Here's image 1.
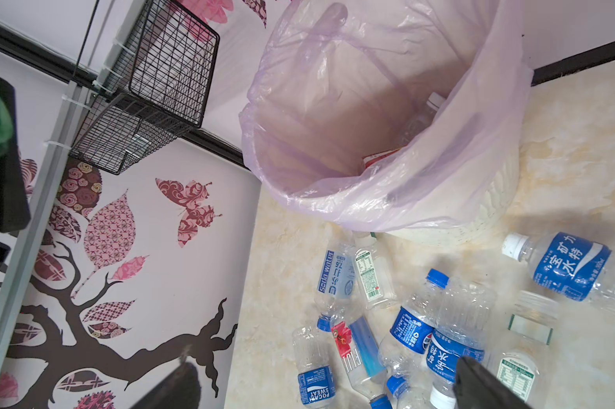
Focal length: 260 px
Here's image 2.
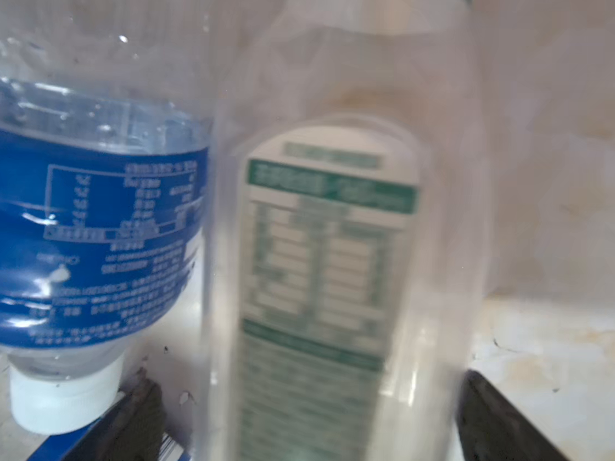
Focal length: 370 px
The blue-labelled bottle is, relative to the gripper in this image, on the left.
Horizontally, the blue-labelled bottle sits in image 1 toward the right.
